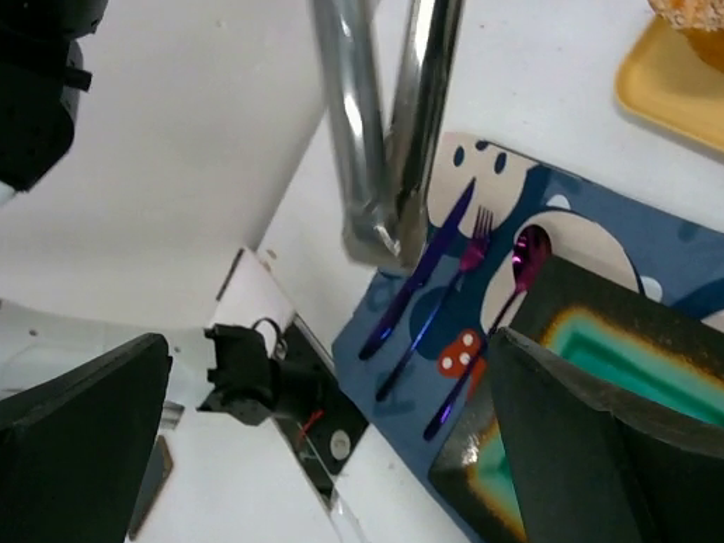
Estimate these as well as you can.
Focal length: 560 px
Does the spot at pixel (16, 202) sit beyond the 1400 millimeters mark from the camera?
no
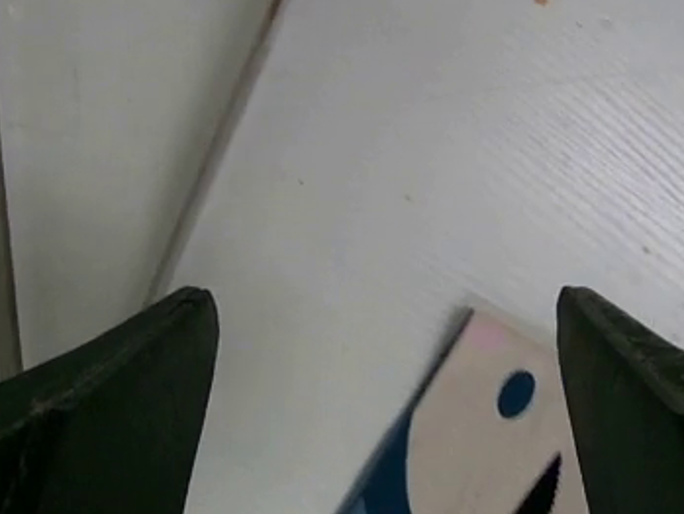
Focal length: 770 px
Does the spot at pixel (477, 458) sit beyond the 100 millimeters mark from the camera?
yes
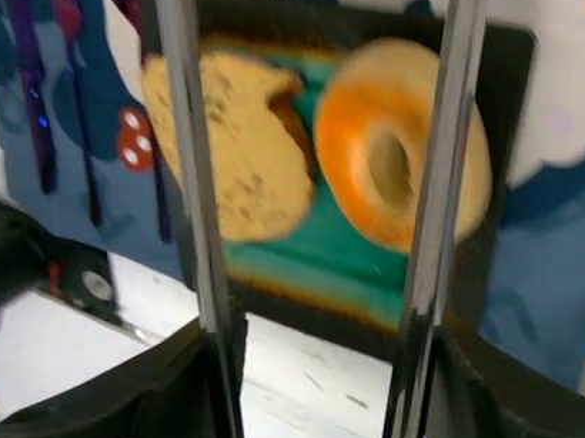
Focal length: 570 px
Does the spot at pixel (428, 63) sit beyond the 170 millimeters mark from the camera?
yes
